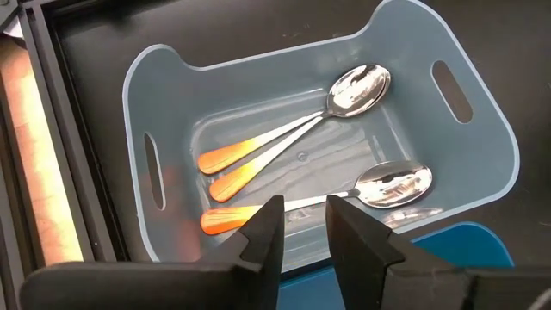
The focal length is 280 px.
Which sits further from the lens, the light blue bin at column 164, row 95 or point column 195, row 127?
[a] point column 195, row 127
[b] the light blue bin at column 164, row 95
[a]

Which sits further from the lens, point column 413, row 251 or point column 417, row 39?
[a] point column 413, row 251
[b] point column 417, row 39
[b]

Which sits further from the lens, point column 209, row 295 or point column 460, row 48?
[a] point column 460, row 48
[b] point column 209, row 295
[a]

